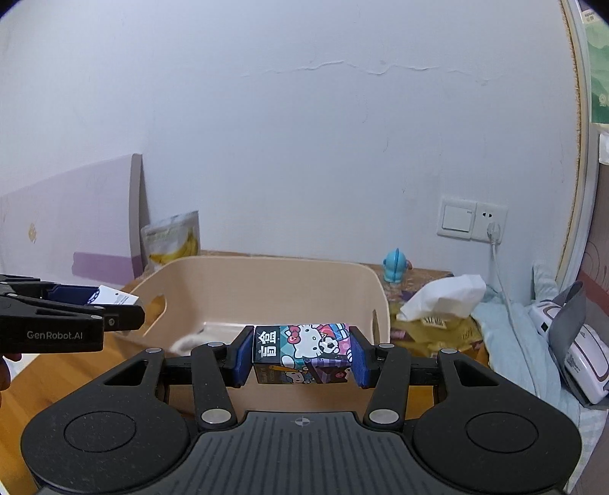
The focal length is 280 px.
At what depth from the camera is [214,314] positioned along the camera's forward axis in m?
0.428

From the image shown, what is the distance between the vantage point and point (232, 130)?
1.954 ft

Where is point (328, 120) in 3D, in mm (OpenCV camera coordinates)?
(55, -314, 545)

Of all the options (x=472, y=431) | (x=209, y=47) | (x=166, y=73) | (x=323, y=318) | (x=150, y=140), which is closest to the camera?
(x=472, y=431)

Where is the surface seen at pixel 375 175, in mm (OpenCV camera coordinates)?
(156, -199, 573)

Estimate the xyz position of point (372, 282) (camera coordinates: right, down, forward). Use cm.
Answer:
(8.6, 1.8, 34.6)

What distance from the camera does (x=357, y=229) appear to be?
0.631 m

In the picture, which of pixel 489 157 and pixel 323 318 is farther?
pixel 489 157

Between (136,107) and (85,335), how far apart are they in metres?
0.788

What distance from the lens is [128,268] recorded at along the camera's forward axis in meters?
0.703

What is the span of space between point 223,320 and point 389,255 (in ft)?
1.126

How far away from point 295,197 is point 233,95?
29.1 centimetres

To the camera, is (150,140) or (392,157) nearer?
(392,157)

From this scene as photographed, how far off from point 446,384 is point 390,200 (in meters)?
0.571

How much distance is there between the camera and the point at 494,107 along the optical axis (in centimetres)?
43.8

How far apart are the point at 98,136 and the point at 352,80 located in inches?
31.08

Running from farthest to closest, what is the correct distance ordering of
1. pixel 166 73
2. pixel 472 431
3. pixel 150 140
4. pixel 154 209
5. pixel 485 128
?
pixel 154 209 → pixel 150 140 → pixel 166 73 → pixel 485 128 → pixel 472 431

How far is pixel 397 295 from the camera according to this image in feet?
1.713

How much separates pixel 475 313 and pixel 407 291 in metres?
0.146

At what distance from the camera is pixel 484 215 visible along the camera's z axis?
1.775ft

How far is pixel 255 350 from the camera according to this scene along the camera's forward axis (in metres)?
0.122

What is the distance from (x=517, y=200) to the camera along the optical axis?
1.663ft

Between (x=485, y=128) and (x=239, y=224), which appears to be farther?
(x=239, y=224)
